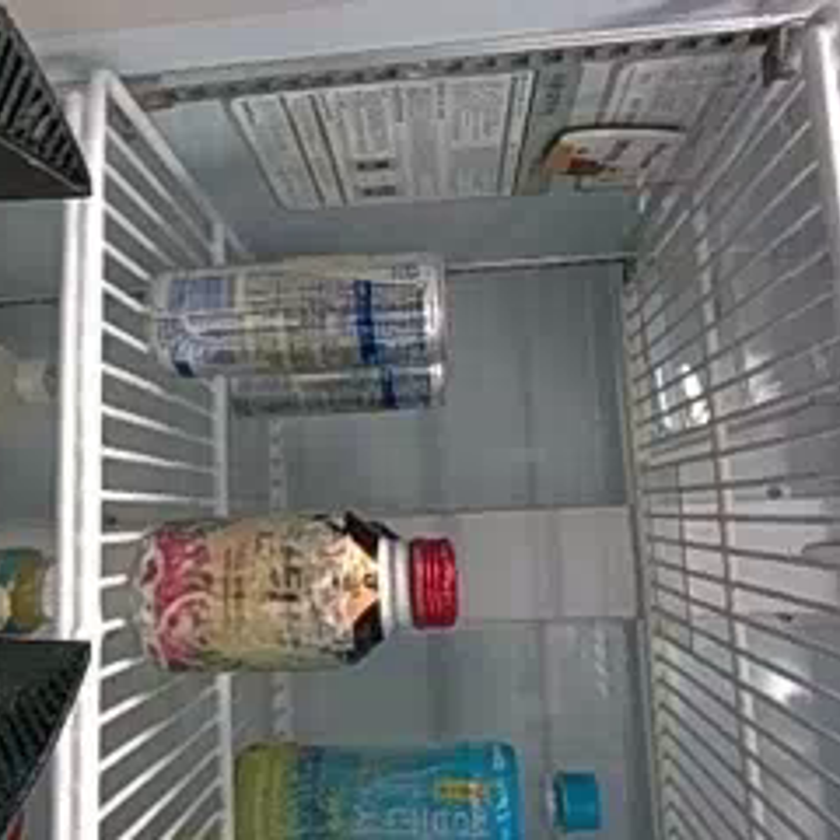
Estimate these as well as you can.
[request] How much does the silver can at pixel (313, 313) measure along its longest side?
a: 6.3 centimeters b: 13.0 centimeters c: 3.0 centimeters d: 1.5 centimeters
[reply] b
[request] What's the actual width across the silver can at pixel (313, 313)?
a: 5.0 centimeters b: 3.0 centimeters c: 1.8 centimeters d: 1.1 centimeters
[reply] a
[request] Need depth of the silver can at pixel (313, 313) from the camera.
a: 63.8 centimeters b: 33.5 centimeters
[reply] b
